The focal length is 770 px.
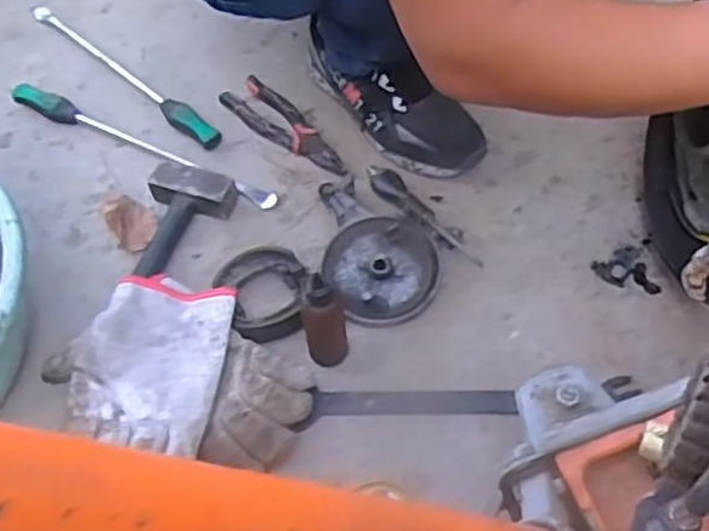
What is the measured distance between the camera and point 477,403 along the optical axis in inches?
29.00

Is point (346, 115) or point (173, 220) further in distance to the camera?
point (346, 115)

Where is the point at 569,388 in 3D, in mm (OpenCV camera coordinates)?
(179, 102, 633)

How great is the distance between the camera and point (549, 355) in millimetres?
752

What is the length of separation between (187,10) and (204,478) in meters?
0.925

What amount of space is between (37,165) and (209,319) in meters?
0.325

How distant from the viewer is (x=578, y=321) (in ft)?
2.530

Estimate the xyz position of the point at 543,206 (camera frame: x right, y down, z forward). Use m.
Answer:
(0.211, -0.066, 0.855)

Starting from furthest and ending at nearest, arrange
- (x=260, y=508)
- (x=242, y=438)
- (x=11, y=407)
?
(x=11, y=407) > (x=242, y=438) > (x=260, y=508)

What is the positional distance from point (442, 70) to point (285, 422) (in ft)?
1.106

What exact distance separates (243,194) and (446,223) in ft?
0.752

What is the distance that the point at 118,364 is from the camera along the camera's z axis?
71.7 centimetres

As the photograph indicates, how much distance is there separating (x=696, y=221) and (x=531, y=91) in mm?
280

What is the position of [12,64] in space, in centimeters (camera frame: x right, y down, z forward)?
(-43.2, -25.4, 99.3)

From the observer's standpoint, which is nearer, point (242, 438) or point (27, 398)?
point (242, 438)

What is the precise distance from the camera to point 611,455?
554 mm

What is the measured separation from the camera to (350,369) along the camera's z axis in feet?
2.461

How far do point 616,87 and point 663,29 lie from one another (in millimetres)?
50

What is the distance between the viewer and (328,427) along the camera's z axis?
0.725 m

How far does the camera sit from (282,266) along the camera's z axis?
31.18 inches

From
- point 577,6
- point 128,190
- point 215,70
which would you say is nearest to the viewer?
point 577,6

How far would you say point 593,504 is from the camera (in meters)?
0.536

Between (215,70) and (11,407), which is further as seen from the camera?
(215,70)
